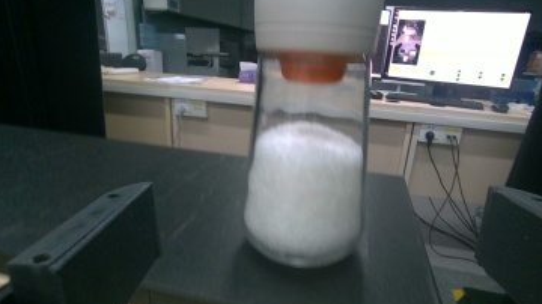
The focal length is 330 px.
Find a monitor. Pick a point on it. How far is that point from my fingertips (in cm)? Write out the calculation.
Where the fingertips would meet: pixel (311, 189), depth ≈ 11.2 cm
Monitor: pixel (453, 45), depth ≈ 157.6 cm
Forward = object depth - fingertip depth = 157.6 - 11.2 = 146.4 cm
Right of the fingertips ≈ 80.6 cm
Down from the fingertips ≈ -60.9 cm
Straight-line distance = sqrt(forward^2 + right^2 + down^2) = sqrt(146.4^2 + 80.6^2 + (-60.9)^2) = 177.9 cm
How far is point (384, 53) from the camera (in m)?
1.694
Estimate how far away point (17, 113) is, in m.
1.382
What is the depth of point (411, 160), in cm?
146.4
